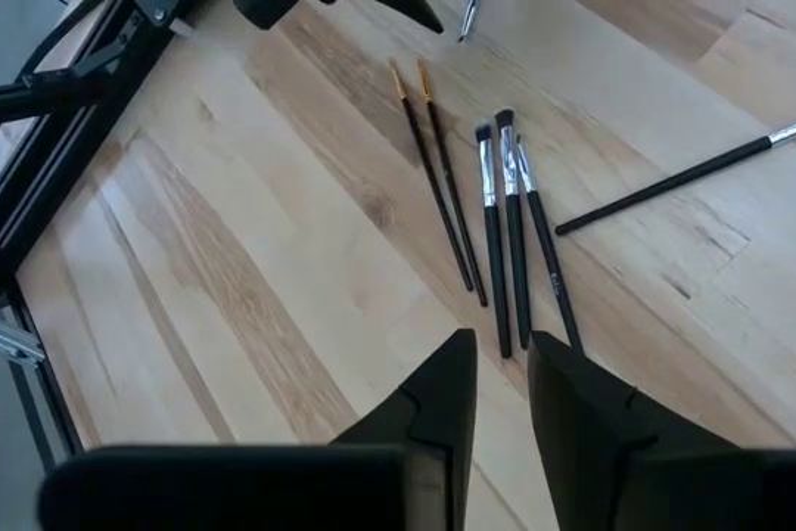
In the end effector's frame, what's the up/down move from the current aim to the thin paintbrush at (767, 142)? No need to be exact. Tell me briefly.

About 33 mm up.

gap between jaw tips and the brush handle at (491, 213)? No need to be exact. Tell me briefly.

Around 167 mm, I'd say.

do i go right to grab the thin paintbrush at (767, 142)? Yes or no?

Yes.

